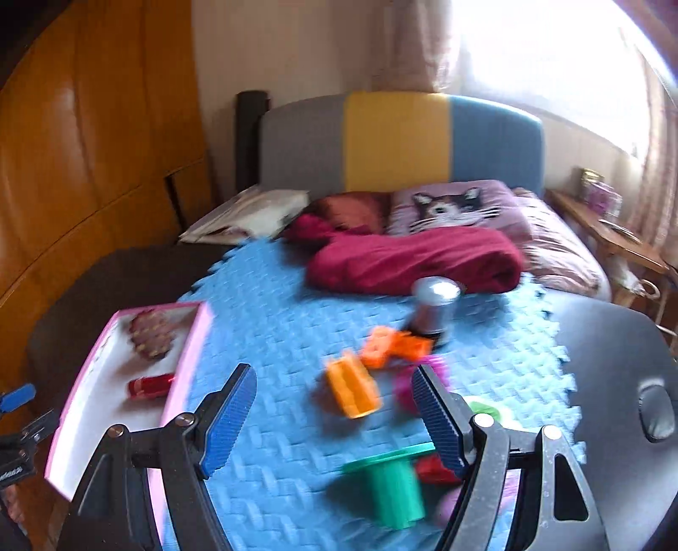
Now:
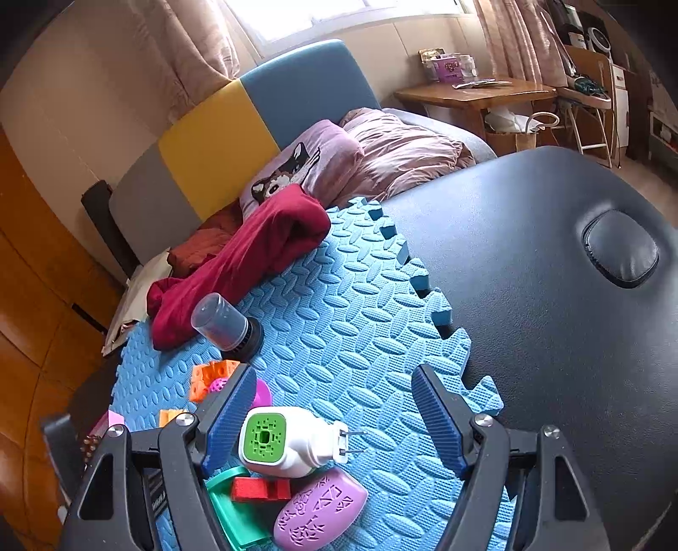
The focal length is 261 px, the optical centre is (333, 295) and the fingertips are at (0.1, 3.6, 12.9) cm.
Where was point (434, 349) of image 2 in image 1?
[561, 411]
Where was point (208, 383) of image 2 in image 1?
[393, 351]
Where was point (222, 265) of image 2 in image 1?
[424, 253]
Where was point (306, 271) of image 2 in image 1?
[488, 307]
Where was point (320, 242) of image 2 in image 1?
[503, 292]
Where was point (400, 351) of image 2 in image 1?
[543, 402]
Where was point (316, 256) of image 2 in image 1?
[496, 300]
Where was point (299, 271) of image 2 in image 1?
[482, 303]
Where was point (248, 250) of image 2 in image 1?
[465, 261]
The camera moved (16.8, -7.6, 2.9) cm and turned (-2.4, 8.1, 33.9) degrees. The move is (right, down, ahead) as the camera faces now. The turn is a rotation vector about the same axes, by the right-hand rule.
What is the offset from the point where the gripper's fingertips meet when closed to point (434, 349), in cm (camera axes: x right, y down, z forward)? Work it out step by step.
Match in image 1: (561, 411)
Lens distortion: too large to triangulate
Depth ≈ 18.7 cm
Right of the camera ≈ 7.7 cm
Down from the camera ≈ 4.1 cm
From the fingertips = (right, down, depth) - fingertips = (7.7, 4.1, 18.7) - (0.1, 3.6, 12.9) = (7.6, 0.5, 5.8) cm
Between the fingers? no
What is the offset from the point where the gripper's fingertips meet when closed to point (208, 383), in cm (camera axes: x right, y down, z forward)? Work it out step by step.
Match in image 1: (393, 351)
Lens distortion: too large to triangulate
Depth ≈ 23.3 cm
Right of the camera ≈ -12.7 cm
Down from the camera ≈ 8.9 cm
From the fingertips = (right, down, depth) - fingertips = (-12.7, 8.9, 23.3) - (0.1, 3.6, 12.9) = (-12.8, 5.3, 10.4) cm
Between the fingers? no
